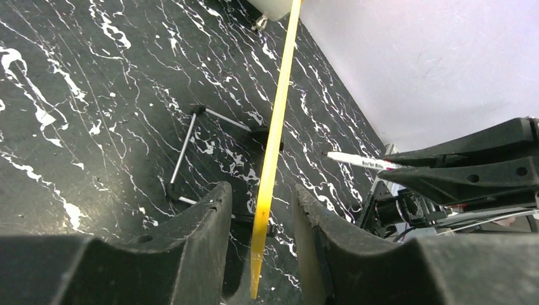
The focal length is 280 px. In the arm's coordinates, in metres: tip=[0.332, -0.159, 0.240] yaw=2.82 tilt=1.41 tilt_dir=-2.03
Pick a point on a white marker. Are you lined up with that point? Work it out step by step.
White marker: at (377, 164)
Spot straight below the gripper: (130, 243)
Gap right in the picture ≈ 0.162 m
Gap up in the picture ≈ 0.069 m
Picture right, in the arm's axes = (cos(yaw), sin(yaw)) = (cos(2.82), sin(2.82)) = (-0.949, 0.316)
Picture up, in the arm's axes = (-sin(yaw), cos(yaw)) = (-0.316, -0.949)
Move = gap right × picture right + gap up × picture up = 0.162 × (-0.949, 0.316) + 0.069 × (-0.316, -0.949) = (-0.176, -0.014) m
New position = tip + move = (0.332, -0.159) + (-0.176, -0.014) = (0.156, -0.173) m
Distance to move = √((-0.176)² + (-0.014)²) = 0.177 m
Lined up (within 0.02 m)? 0.177 ≥ 0.02, so no
